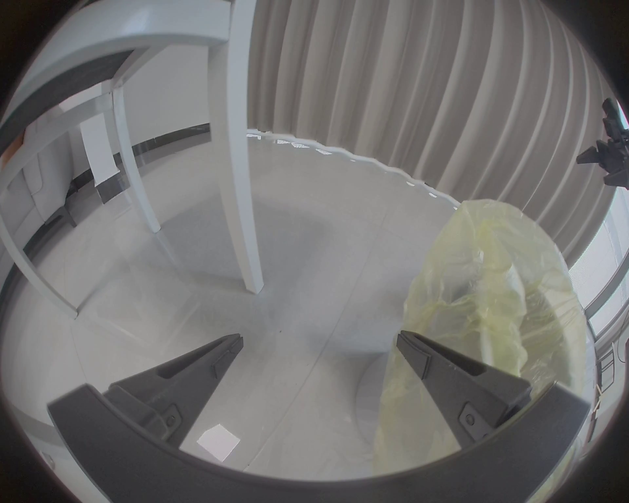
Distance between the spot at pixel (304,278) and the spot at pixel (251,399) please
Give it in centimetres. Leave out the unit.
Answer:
24.8
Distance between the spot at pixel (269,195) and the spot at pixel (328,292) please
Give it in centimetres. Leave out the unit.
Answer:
41.0
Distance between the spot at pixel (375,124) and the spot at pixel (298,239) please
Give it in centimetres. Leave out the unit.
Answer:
102.4
